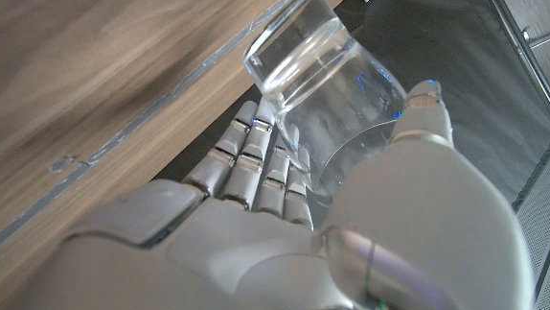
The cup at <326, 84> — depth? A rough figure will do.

5 inches from the camera.

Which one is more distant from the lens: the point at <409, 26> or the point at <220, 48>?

The point at <409, 26>, by depth.

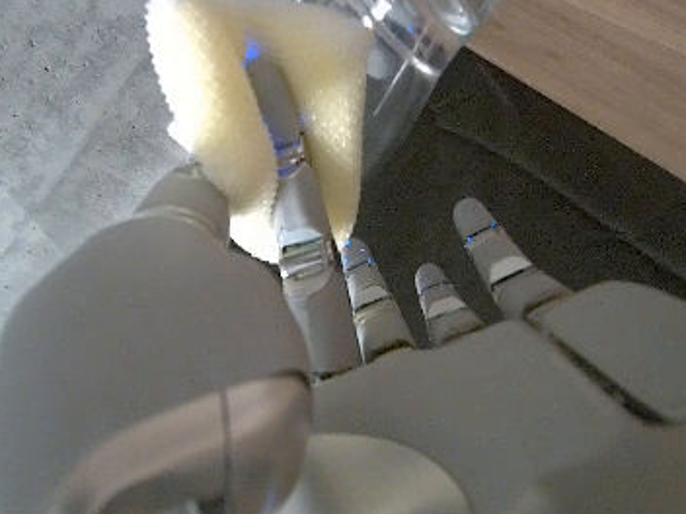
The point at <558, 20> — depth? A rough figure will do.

15 inches from the camera.

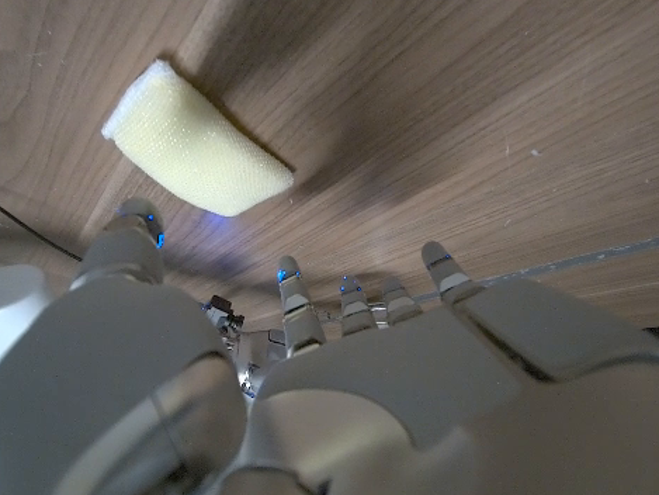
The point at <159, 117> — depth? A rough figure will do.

7 inches from the camera.

